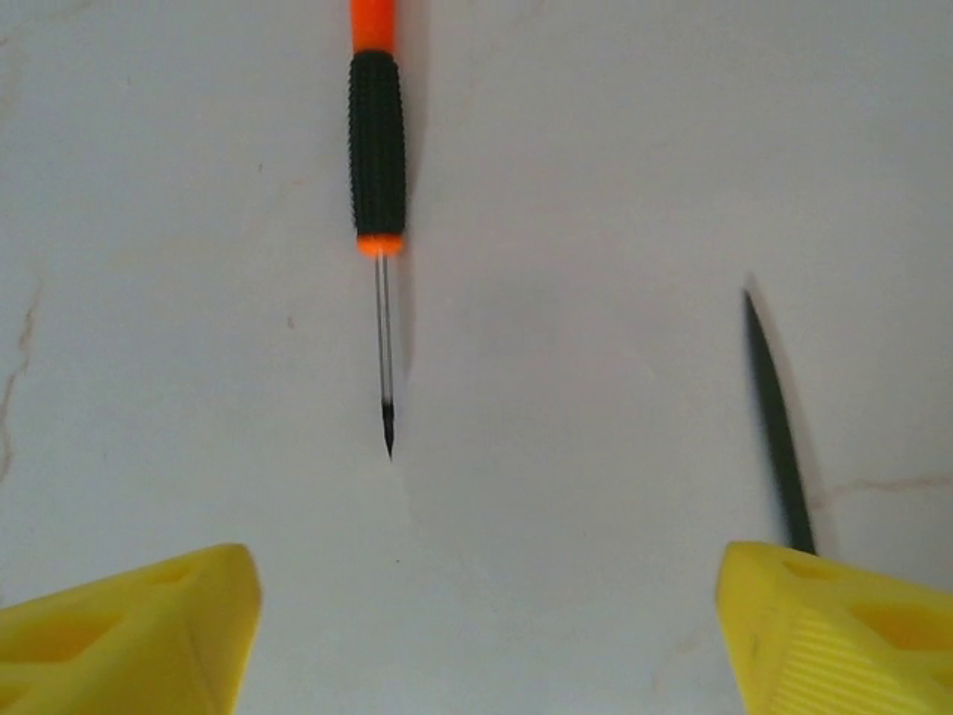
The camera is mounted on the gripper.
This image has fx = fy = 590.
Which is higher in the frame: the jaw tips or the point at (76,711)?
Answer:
the jaw tips
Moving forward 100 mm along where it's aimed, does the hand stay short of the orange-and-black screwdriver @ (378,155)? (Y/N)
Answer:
N
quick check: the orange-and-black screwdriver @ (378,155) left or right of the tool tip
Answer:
left
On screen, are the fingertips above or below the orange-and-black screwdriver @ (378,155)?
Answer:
below
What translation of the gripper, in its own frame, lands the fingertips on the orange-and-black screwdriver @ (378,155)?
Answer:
25 mm to the left, 55 mm up and 73 mm forward
